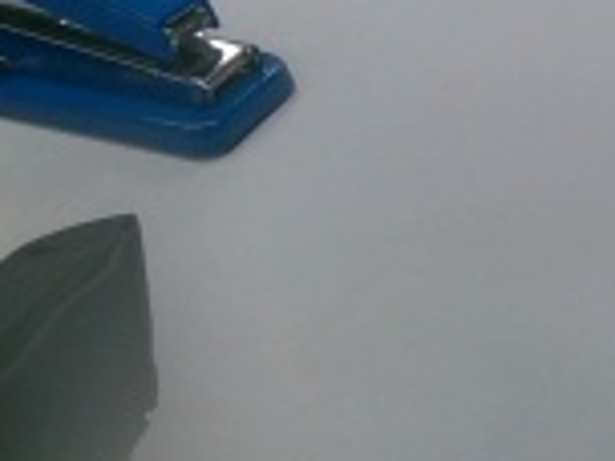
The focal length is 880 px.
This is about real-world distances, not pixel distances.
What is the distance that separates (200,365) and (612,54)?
0.173m

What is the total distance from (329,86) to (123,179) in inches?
2.87

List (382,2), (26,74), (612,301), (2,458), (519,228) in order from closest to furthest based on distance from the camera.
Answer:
(2,458) → (612,301) → (519,228) → (26,74) → (382,2)

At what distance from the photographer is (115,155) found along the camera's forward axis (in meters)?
0.279

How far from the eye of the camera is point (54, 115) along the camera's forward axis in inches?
11.45

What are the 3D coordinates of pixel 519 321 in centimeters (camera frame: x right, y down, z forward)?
(5.0, 2.1, 20.2)

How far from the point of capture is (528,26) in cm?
30.6

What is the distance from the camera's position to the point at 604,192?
0.232m

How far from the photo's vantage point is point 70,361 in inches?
3.16

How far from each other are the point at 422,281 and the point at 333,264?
2.4cm

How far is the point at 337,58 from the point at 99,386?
236 mm

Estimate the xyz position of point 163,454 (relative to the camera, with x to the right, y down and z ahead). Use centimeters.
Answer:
(-2.9, 4.6, 19.3)

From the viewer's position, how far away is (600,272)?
8.22 inches

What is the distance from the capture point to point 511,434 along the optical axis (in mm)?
180

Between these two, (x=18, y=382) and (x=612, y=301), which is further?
(x=612, y=301)

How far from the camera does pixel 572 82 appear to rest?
0.275 m

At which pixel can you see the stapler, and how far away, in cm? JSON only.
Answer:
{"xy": [82, 18], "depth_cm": 28.0}

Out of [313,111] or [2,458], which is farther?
[313,111]
